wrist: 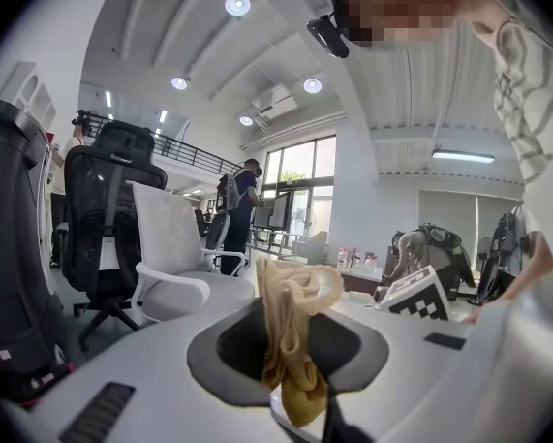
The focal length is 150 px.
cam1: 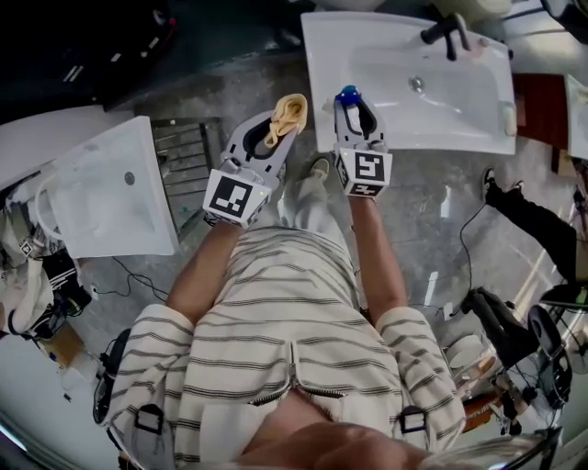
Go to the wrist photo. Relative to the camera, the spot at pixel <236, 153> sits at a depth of 6.06 m.
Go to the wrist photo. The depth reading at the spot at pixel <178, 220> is 0.72 m.
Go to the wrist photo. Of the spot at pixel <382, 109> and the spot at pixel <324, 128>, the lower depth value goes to the spot at pixel <382, 109>.
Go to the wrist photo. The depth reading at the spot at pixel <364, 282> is 1.10 m.
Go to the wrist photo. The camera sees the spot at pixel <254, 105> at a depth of 4.39 m.
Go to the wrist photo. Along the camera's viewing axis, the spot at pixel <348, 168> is 3.89 m out.
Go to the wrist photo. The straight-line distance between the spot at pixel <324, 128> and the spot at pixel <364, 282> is 4.96 m.
